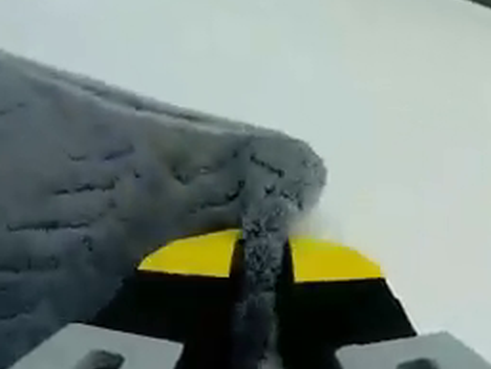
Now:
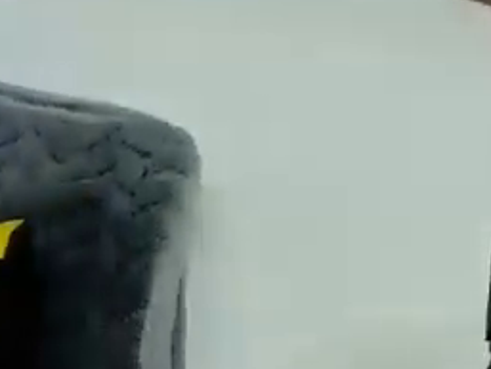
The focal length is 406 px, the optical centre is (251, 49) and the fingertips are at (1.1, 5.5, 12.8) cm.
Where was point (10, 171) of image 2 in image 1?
[126, 188]
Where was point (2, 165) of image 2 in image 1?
[116, 181]
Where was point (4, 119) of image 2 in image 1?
[113, 126]
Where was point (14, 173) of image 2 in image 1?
[131, 191]
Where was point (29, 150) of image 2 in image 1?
[147, 165]
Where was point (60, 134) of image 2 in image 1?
[181, 149]
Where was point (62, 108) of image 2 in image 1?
[178, 117]
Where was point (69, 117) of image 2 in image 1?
[190, 129]
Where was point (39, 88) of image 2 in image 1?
[141, 93]
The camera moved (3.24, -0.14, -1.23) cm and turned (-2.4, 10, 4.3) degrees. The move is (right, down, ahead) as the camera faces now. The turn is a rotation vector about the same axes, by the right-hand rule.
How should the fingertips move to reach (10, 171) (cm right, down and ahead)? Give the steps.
In image 1: (126, 188)
Lens distortion: too large to triangulate
Estimated depth: about 13.6 cm
Right of the camera: about -9.6 cm
Down from the camera: about 4.9 cm
Offset = (right, down, depth) - fingertips = (-9.6, 4.9, 13.6) - (1.1, 5.5, 12.8) = (-10.7, -0.6, 0.8) cm
Would the fingertips close on that exact spot? no
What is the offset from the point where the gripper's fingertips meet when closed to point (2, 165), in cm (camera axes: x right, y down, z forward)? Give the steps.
In image 1: (116, 181)
Lens distortion: too large to triangulate
Estimated depth: about 13.9 cm
Right of the camera: about -10.2 cm
Down from the camera: about 4.8 cm
Offset = (right, down, depth) - fingertips = (-10.2, 4.8, 13.9) - (1.1, 5.5, 12.8) = (-11.3, -0.7, 1.1) cm
Would the fingertips close on that exact spot? no
